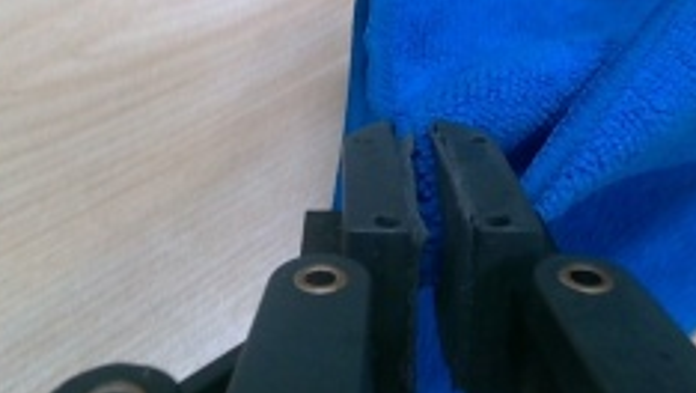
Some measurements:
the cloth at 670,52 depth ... 0.113 m
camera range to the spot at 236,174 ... 0.167 m
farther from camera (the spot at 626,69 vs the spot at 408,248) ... The spot at 626,69
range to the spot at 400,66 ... 0.132 m
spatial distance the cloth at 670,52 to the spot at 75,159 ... 0.138 m
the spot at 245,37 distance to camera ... 0.190 m
